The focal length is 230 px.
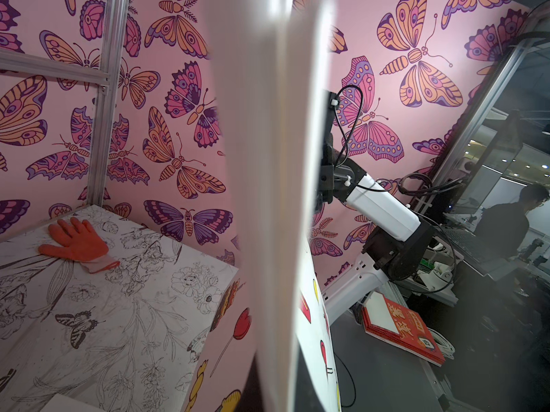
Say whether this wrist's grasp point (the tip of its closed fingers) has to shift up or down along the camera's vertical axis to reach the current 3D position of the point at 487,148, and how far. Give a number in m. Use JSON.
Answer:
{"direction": "up", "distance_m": 0.161}

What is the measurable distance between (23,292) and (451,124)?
42.71 inches

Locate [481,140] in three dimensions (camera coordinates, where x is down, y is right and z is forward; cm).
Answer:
(-16.1, 54.1, 59.3)

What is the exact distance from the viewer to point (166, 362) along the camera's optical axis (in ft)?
1.594

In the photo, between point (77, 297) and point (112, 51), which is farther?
point (112, 51)

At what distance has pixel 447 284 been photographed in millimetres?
1148

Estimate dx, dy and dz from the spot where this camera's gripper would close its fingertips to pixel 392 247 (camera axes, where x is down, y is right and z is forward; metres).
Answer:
(0.032, 0.240, 0.379)

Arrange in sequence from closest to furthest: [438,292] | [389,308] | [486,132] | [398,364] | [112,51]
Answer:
1. [486,132]
2. [112,51]
3. [398,364]
4. [389,308]
5. [438,292]

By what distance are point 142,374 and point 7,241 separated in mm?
473

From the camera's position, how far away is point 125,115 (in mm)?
734

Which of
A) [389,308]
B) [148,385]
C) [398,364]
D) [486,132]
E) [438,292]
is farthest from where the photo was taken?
[438,292]

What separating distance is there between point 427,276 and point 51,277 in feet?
4.756

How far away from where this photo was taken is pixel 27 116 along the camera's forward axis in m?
0.556

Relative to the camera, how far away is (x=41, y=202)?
2.200 ft

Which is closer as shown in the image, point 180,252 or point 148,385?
point 148,385

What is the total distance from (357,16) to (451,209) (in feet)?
1.639

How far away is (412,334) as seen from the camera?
785mm

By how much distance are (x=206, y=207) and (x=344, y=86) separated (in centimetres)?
55.3

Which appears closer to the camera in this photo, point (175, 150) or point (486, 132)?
point (486, 132)

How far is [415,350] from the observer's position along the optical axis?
2.430 ft

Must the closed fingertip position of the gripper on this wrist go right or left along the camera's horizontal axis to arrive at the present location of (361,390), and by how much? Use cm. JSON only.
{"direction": "right", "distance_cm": 21.6}

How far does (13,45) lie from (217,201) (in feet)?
1.779

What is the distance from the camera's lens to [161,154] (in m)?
0.758

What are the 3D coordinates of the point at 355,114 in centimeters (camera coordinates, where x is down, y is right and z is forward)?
(-24.2, 22.8, 64.3)

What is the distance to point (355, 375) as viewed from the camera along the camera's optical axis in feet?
2.024

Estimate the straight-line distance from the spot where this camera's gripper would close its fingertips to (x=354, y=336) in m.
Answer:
0.760

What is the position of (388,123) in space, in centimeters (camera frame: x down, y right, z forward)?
(-21.8, 31.9, 63.8)
